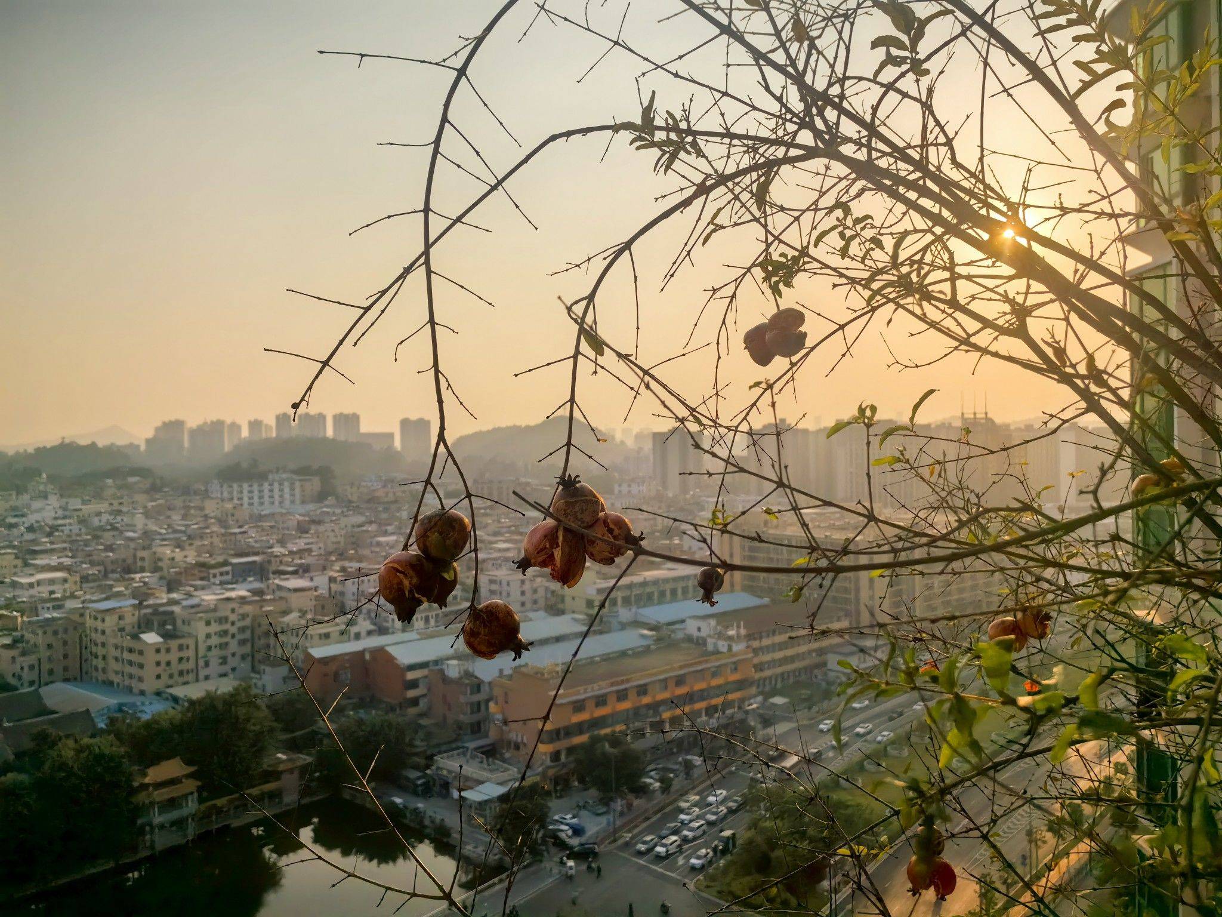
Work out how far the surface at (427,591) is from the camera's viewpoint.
Roughly 0.92m

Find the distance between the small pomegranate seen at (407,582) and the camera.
Roughly 0.91m

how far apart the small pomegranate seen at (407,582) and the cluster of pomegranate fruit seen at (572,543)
Roughly 0.14m

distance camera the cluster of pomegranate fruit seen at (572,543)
Roughly 0.91m

